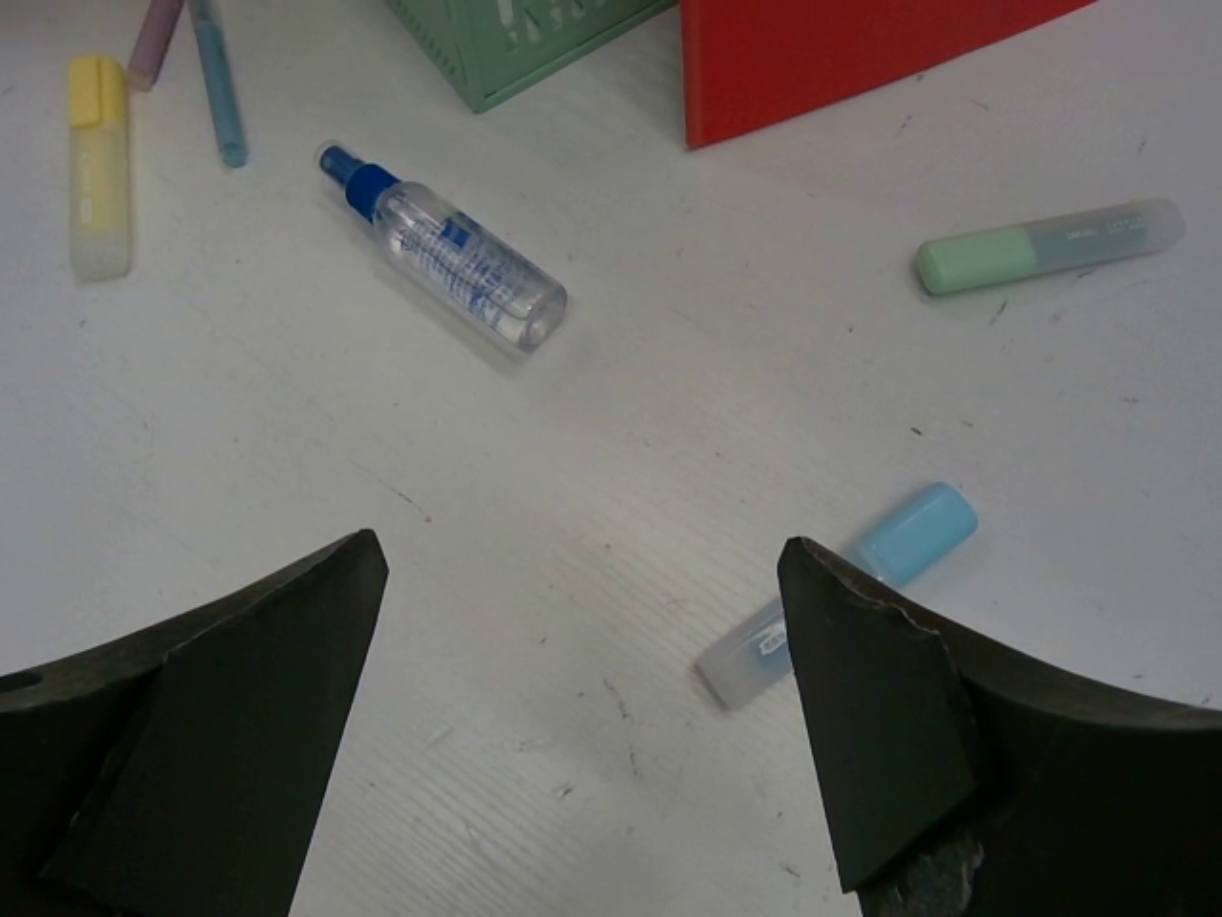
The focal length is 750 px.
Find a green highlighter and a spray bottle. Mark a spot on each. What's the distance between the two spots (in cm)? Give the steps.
Green highlighter: at (1047, 247), depth ~ 31.2 cm
Spray bottle: at (449, 249), depth ~ 30.3 cm
Difference across the image ~ 25.0 cm
Depth difference = 31.2 - 30.3 = 0.9 cm
Total distance = sqrt(difference across the image**2 + depth difference**2) = sqrt(25.0**2 + 0.9**2) = 25.0 cm
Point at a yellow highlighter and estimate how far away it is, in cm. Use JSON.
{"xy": [100, 163], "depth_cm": 33.8}
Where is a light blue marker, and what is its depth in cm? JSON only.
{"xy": [917, 533], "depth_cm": 27.7}
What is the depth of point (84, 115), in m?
0.343
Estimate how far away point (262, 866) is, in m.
0.101
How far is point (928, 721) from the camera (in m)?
0.083
